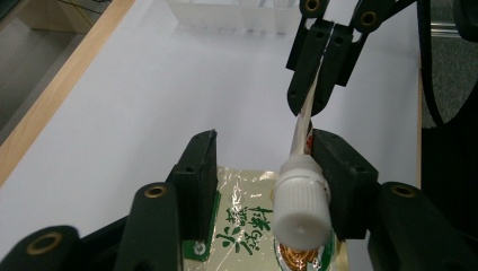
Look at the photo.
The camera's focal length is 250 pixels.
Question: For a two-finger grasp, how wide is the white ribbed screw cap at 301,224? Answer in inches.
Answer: 0.7 in

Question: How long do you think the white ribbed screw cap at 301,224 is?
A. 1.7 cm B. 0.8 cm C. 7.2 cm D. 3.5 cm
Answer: D

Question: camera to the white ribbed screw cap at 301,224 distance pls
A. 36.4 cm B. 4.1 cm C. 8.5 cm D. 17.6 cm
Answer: C

